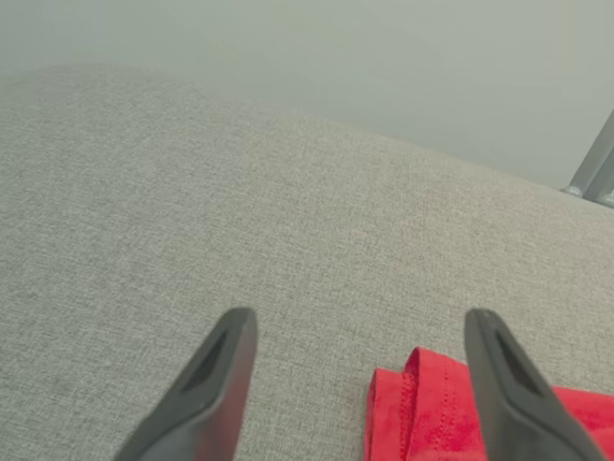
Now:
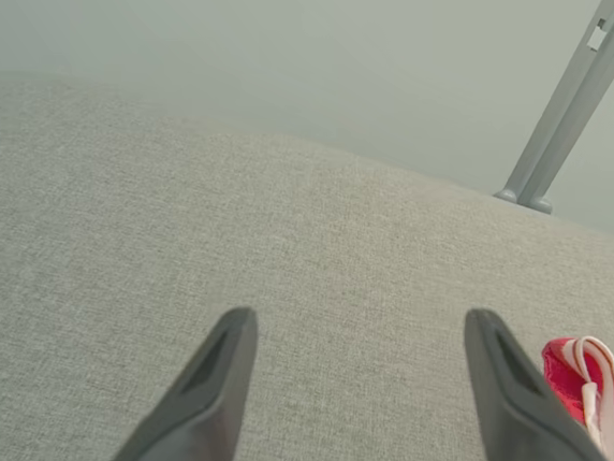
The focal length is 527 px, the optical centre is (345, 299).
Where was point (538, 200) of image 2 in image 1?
[605, 197]
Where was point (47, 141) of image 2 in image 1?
[133, 133]
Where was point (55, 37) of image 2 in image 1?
[126, 30]
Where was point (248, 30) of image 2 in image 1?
[314, 23]
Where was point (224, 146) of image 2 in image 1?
[301, 139]
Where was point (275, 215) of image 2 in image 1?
[355, 209]
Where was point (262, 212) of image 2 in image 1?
[342, 206]
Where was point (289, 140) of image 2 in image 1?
[362, 133]
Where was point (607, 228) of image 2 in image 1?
out of view
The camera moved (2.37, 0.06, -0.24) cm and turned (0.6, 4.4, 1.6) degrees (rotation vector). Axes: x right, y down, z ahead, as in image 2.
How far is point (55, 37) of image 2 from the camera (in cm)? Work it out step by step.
Same point in image 1: (126, 30)
Lens distortion: too large to triangulate
Estimated depth ≈ 65.6 cm
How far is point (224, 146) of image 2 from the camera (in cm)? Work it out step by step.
Same point in image 1: (301, 139)
Lens distortion: small
Without the rotation = (301, 139) rotated by (-0.6, -4.4, -1.6) degrees = (256, 145)
Disparity in x = 256 - 224 = 32 px
Pixels from centre = 256 - 345 = -89 px
Depth = (focal length * move right - pixels from centre * move ahead) / disparity = (527 * 2.37 - (-89) * (-0.24)) / 32 = (1248.99 - 21.36) / 32 = 1227.63 / 32 = 38.4 cm
